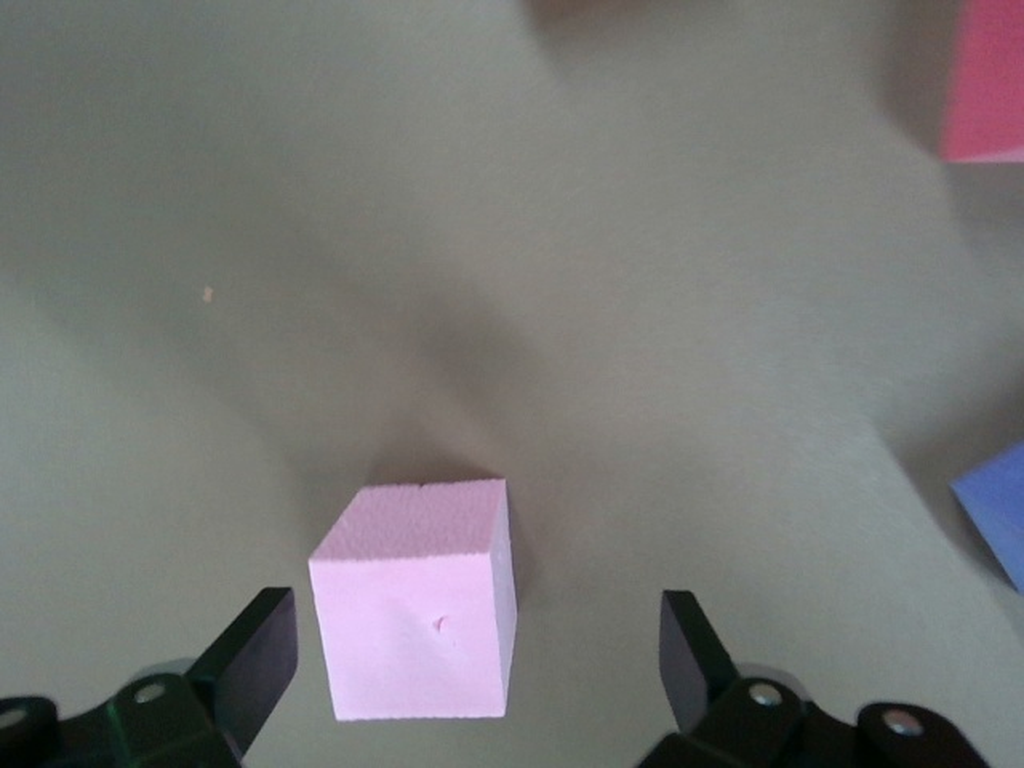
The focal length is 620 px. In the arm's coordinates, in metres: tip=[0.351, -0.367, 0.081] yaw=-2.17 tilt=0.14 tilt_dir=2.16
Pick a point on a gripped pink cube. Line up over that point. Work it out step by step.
Gripped pink cube: pixel (410, 572)
Where the gripper would land: (488, 569)
Gap right in the picture ≈ -0.025 m
Gap up in the picture ≈ -0.001 m
Picture right, in the arm's axes = (cos(yaw), sin(yaw)) = (cos(-2.17), sin(-2.17)) = (-0.564, -0.826)
Picture up, in the arm's axes = (-sin(yaw), cos(yaw)) = (0.826, -0.564)
Move = gap right × picture right + gap up × picture up = -0.025 × (-0.564, -0.826) + (-0.001) × (0.826, -0.564) = (0.013, 0.021) m
Target = tip + move = (0.351, -0.367) + (0.013, 0.021) = (0.364, -0.346) m
Length of the move = √(0.013² + 0.021²) = 0.025 m
Lined up before moving (within 0.02 m)? 0.025 ≥ 0.02, so no
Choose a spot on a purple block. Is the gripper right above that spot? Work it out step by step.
Purple block: pixel (989, 492)
Where the gripper would land: (488, 569)
Gap right in the picture ≈ 0.183 m
Gap up in the picture ≈ 0.007 m
Picture right, in the arm's axes = (cos(yaw), sin(yaw)) = (cos(-2.17), sin(-2.17)) = (-0.564, -0.826)
Picture up, in the arm's axes = (-sin(yaw), cos(yaw)) = (0.826, -0.564)
Move = gap right × picture right + gap up × picture up = 0.183 × (-0.564, -0.826) + 0.007 × (0.826, -0.564) = (-0.097, -0.155) m
Target = tip + move = (0.351, -0.367) + (-0.097, -0.155) = (0.254, -0.522) m
Length of the move = √((-0.097)² + (-0.155)²) = 0.183 m
Lined up (within 0.02 m)? 0.183 ≥ 0.02, so no
